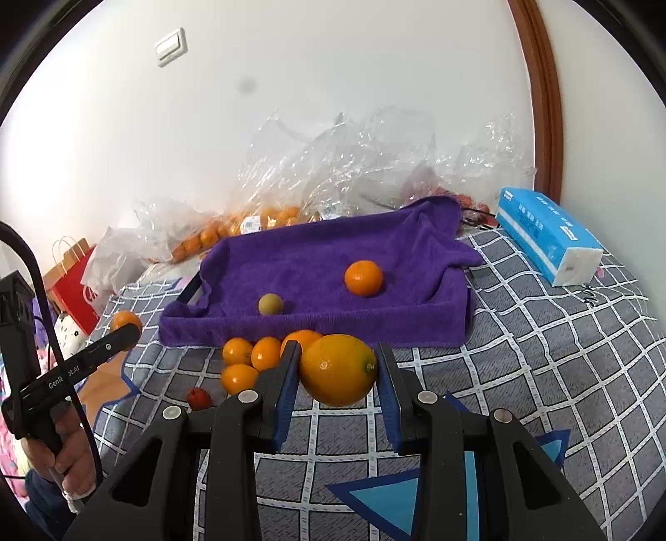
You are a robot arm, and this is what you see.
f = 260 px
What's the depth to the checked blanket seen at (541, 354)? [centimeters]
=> About 16.1 centimeters from the camera.
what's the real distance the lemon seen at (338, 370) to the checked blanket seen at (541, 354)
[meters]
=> That's roughly 0.186 meters.
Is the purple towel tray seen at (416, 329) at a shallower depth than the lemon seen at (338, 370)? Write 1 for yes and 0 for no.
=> 0
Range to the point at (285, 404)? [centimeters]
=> That's 7.9 centimeters.
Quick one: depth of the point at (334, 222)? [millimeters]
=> The depth is 375 millimeters.
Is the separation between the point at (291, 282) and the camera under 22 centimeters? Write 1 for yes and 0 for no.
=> 0
